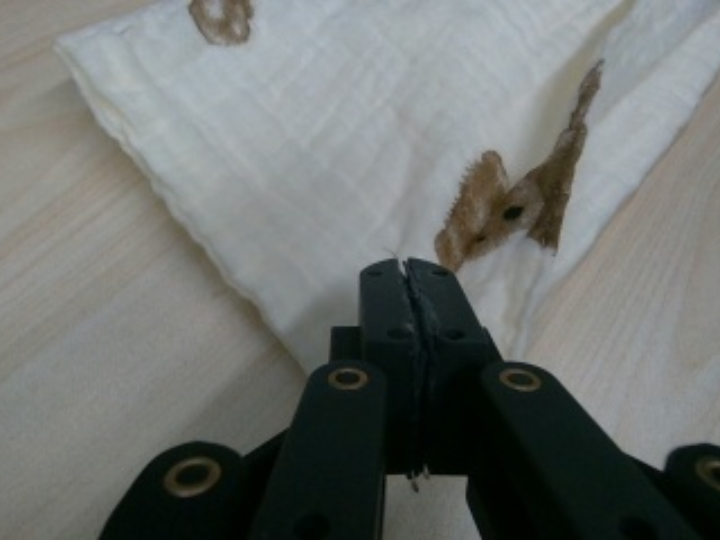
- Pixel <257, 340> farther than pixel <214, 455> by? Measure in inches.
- Pixel <257, 340> is farther by 2.2 in.
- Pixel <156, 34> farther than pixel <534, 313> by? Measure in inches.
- Pixel <156, 34> is farther by 1.2 in.
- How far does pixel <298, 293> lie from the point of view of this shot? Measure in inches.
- About 4.9 in.
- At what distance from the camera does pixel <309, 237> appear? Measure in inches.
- 5.1 in or so.
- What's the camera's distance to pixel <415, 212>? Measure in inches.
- Estimated at 5.4 in.
